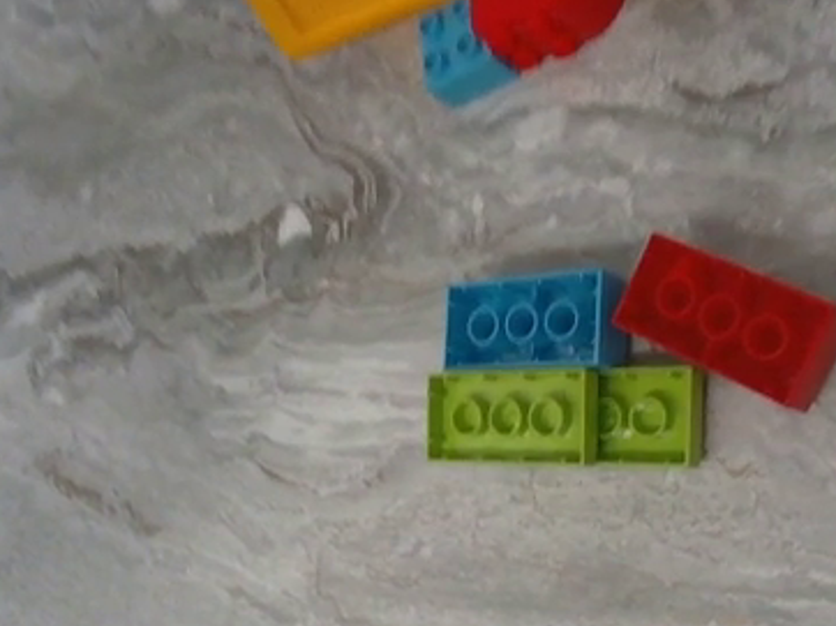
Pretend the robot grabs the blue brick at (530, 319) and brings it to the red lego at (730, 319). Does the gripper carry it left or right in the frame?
Right
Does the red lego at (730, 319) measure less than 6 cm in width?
Yes
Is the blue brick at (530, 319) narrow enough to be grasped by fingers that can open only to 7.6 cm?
Yes
